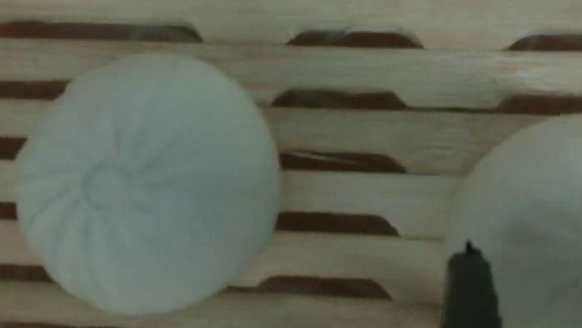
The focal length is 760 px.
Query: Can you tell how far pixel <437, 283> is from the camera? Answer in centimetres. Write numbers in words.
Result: Fifteen centimetres.
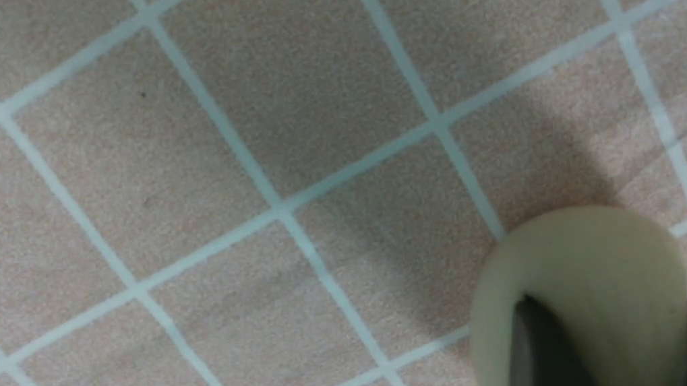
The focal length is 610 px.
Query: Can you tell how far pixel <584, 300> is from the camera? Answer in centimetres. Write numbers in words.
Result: Ten centimetres.
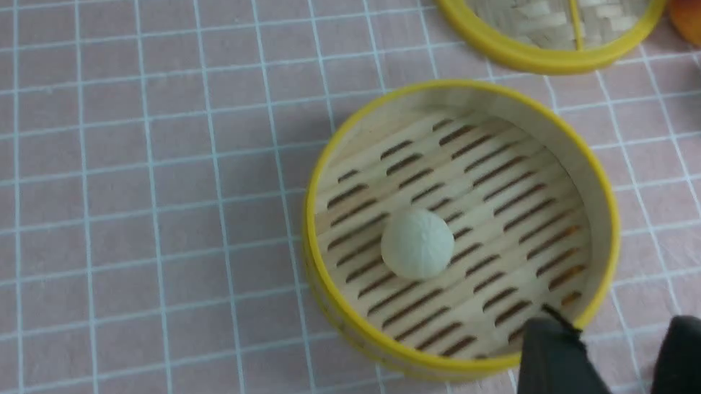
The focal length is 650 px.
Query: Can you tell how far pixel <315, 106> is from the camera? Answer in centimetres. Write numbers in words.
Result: Fifty-five centimetres.
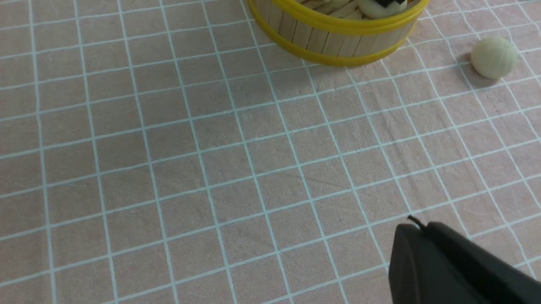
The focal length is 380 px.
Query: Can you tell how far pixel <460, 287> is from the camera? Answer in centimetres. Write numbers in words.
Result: Nine centimetres.
